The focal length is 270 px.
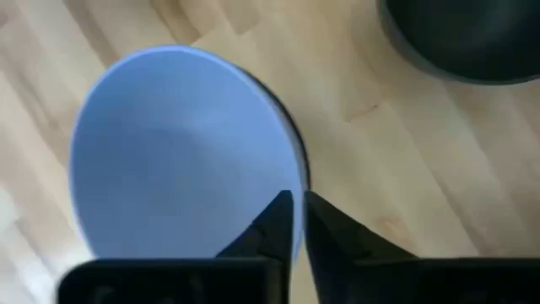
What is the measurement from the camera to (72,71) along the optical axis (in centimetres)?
27.9

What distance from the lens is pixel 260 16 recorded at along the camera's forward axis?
25.4 cm

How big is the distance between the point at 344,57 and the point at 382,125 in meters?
0.071

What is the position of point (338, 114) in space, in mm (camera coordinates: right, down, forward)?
(62, -38, 254)

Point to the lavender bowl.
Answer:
(176, 160)

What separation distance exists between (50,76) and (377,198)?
355 mm

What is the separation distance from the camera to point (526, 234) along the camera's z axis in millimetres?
247

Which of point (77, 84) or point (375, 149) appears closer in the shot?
point (375, 149)

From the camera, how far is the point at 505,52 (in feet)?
0.678

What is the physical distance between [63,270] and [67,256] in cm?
1.8

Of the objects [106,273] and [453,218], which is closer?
[106,273]

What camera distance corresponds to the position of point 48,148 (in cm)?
29.1

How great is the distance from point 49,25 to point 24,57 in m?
0.045

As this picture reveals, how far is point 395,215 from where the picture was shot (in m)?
0.258

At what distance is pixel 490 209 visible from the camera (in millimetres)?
248

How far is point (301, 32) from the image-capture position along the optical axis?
0.251 meters

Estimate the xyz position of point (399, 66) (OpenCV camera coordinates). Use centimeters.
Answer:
(11.4, -8.0, 24.4)

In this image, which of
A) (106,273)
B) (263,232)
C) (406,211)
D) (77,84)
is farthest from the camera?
(77,84)
